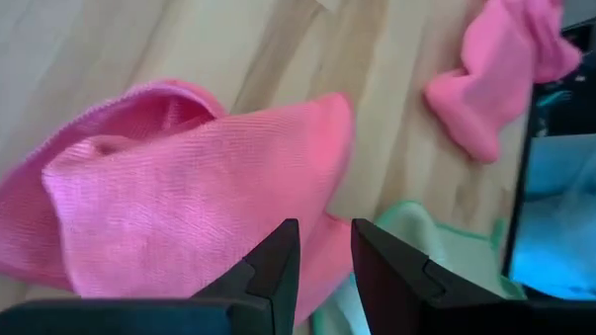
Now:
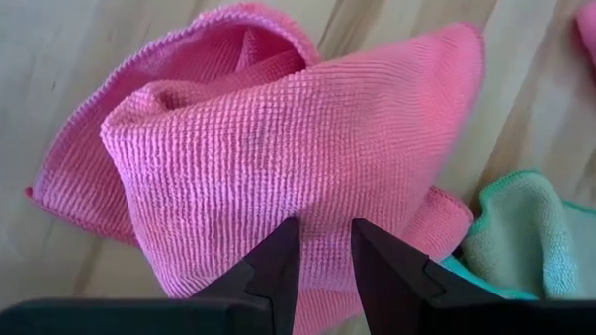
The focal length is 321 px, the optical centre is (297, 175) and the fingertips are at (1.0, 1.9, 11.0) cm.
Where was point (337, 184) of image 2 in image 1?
[245, 204]
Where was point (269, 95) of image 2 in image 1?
[186, 138]
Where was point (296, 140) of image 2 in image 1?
[209, 171]
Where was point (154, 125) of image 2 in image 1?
[94, 166]
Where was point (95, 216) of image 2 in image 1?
[23, 262]
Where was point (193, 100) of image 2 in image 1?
[127, 147]
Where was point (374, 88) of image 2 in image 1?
[270, 134]
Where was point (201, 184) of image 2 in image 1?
[133, 211]
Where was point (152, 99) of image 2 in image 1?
[92, 148]
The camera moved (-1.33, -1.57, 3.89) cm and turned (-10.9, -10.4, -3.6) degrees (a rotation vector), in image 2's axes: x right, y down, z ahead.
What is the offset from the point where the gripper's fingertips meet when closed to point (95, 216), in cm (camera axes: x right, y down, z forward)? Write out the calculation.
In image 1: (23, 262)
Lens distortion: small
With the camera's turn undone = (23, 262) rotated by (10.9, 10.4, 3.6) degrees = (114, 179)
Shift in y = 179 - 216 = -37 px
Pixels from centre = 179 - 175 = 4 px
Depth = (focal length * move down - pixels from centre * move ahead) / shift = (321 * (-1.57) - 4 * 3.89) / (-37) = (-503.97 - 15.56) / (-37) = -519.53 / (-37) = 14.0 cm
Right of the camera = (x - centre x) * depth / focal length = (95 - 297) * 14.0 / 321 = -8.8 cm
Down from the camera = (y - centre y) * depth / focal length = (216 - 175) * 14.0 / 321 = 1.8 cm
From the fingertips = (right, down, depth) - fingertips = (-8.8, 1.8, 14.0) - (1.0, 1.9, 11.0) = (-9.8, -0.1, 3.0) cm
If I closed now, would that point be between the fingertips? no
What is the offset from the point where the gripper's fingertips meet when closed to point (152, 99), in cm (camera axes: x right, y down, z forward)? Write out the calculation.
In image 1: (92, 148)
Lens distortion: small, but the shift is too small to rely on once the turn is undone
Depth by eye ≈ 11.1 cm
Right of the camera = (x - centre x) * depth / focal length = (152 - 297) * 11.1 / 321 = -5.0 cm
Down from the camera = (y - centre y) * depth / focal length = (99 - 175) * 11.1 / 321 = -2.6 cm
From the fingertips = (right, down, depth) - fingertips = (-5.0, -2.6, 11.1) - (1.0, 1.9, 11.0) = (-6.0, -4.5, 0.1) cm
If I closed now, would that point be between the fingertips? no
